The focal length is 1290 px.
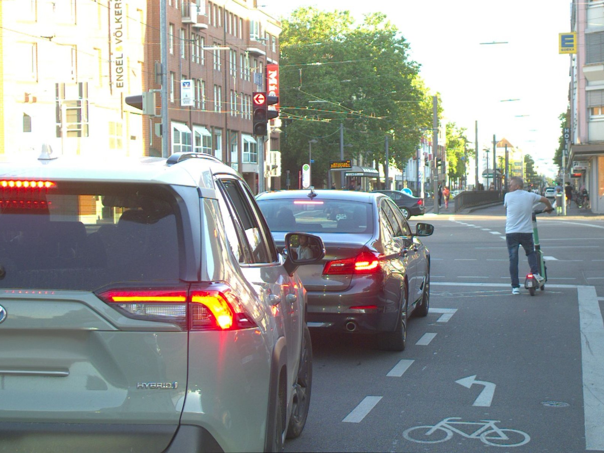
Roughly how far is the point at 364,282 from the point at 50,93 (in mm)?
62024

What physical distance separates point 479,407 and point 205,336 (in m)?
5.19

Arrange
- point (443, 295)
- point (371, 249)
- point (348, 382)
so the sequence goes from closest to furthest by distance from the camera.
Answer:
point (348, 382) < point (371, 249) < point (443, 295)

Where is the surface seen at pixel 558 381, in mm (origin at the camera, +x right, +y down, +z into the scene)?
(2071, 1240, 10452)

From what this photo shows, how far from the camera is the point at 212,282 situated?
14.1 ft

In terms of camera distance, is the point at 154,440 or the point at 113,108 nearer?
the point at 154,440

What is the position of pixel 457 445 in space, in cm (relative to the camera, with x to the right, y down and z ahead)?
(95, 133, 790)

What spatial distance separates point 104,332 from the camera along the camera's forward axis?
4275mm

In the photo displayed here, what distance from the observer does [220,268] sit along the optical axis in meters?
4.52

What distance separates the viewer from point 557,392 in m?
9.89

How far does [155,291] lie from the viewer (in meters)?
4.35

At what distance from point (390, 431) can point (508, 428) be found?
2.51ft

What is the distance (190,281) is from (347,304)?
22.1 feet

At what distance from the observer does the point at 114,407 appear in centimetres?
430

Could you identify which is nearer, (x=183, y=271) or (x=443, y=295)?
(x=183, y=271)

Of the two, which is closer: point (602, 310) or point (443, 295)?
point (602, 310)

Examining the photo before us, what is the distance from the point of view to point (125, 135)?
74800 mm

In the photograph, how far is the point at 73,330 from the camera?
4252 mm

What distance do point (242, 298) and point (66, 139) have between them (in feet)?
222

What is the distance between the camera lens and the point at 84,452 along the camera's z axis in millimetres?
4238

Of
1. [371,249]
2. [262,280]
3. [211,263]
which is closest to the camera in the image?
[211,263]

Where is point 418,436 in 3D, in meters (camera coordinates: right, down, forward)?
(0.74, 1.33, 8.26)

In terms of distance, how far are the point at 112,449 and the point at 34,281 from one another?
0.61 m
